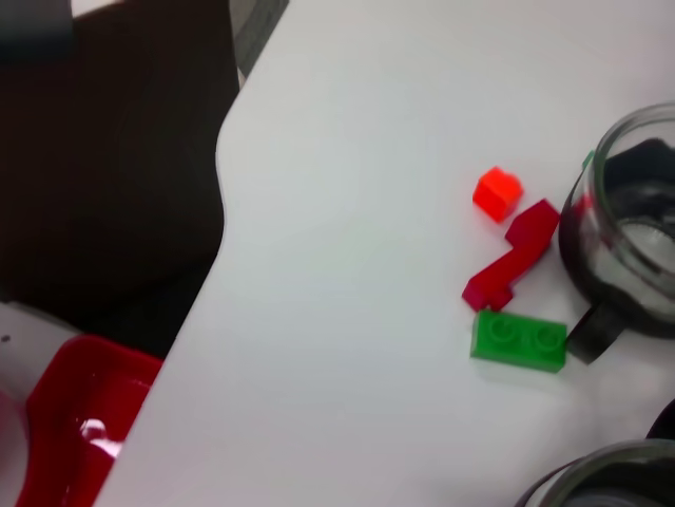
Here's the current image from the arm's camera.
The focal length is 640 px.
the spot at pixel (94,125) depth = 64.1 centimetres
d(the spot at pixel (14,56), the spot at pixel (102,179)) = 18.7 centimetres
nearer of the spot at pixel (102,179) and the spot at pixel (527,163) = the spot at pixel (527,163)
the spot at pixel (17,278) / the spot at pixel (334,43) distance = 61.7 centimetres
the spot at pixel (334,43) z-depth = 30.0 centimetres
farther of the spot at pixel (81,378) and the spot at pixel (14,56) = the spot at pixel (81,378)
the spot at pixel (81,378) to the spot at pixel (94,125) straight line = 27.7 centimetres
